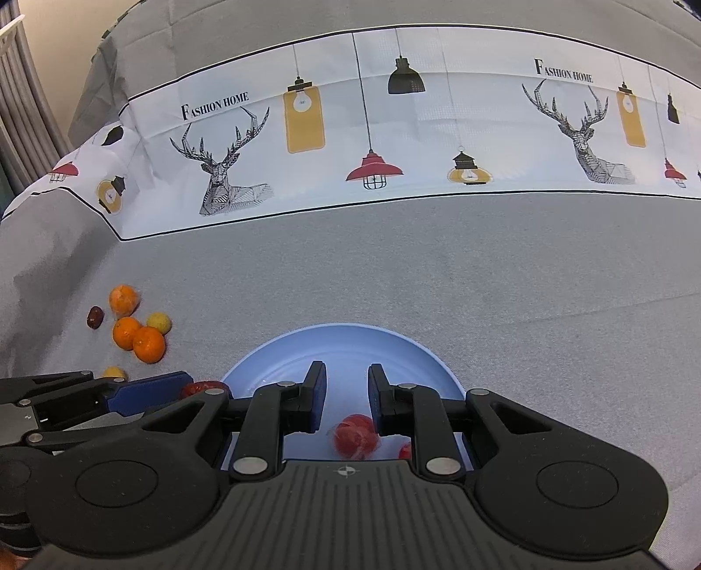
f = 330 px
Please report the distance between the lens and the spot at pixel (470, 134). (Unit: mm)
~431 mm
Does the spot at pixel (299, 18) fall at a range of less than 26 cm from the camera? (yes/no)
no
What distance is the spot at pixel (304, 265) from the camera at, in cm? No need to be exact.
~35 cm
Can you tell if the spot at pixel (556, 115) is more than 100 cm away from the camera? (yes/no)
no
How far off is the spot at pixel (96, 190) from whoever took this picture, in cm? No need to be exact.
~40 cm
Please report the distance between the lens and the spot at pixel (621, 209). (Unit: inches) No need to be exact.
~13 in
